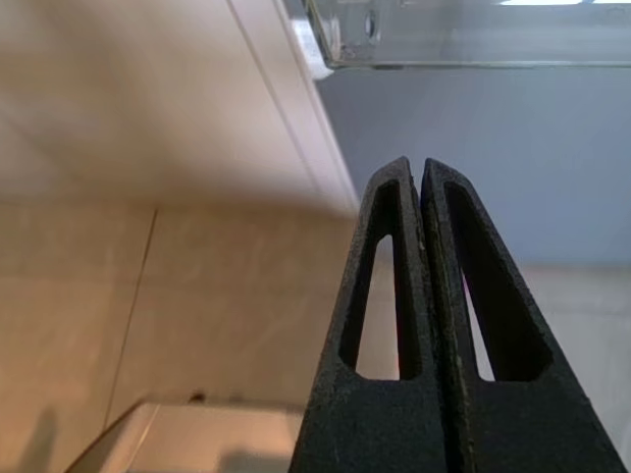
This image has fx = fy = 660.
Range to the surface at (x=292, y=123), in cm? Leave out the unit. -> 96.6
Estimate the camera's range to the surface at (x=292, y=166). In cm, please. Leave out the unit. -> 110.1
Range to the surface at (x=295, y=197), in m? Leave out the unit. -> 1.221
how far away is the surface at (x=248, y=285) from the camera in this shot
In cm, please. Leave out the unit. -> 127.6
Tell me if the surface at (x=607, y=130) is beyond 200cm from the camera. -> No.
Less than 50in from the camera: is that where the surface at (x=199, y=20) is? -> Yes.
